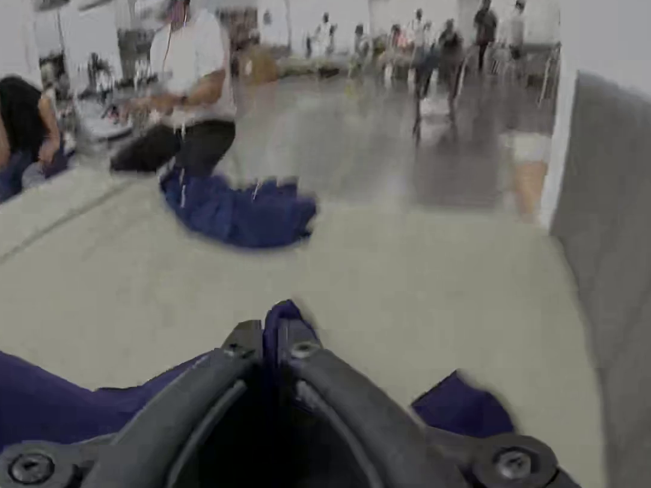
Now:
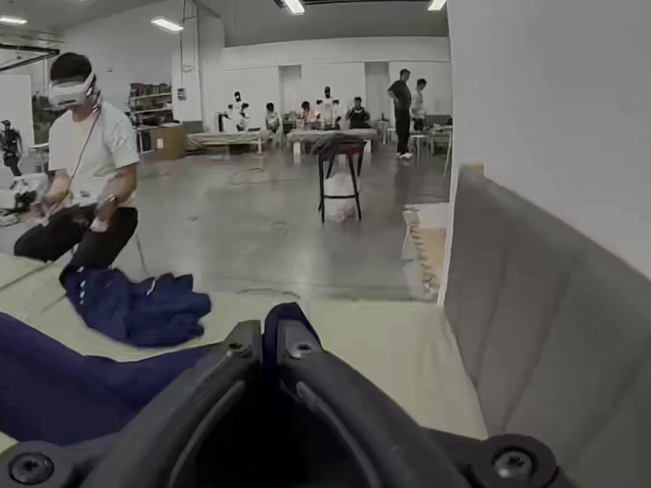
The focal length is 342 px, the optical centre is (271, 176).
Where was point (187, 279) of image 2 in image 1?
[291, 186]
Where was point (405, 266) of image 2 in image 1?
[502, 194]
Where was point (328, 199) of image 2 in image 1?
[424, 121]
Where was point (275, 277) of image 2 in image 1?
[369, 197]
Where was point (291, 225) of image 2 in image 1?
[385, 147]
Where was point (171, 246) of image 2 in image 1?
[263, 166]
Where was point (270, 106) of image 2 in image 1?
[360, 28]
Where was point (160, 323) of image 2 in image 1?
[266, 224]
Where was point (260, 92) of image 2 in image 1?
[349, 15]
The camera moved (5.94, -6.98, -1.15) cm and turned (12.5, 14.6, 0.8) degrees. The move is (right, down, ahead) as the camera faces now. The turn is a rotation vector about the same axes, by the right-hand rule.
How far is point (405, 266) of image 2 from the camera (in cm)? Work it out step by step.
Same point in image 1: (502, 194)
Lens distortion: too large to triangulate
Depth by eye ≈ 205.0 cm
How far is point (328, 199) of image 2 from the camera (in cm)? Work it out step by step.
Same point in image 1: (424, 121)
Lens distortion: too large to triangulate
Depth by eye ≈ 303.1 cm
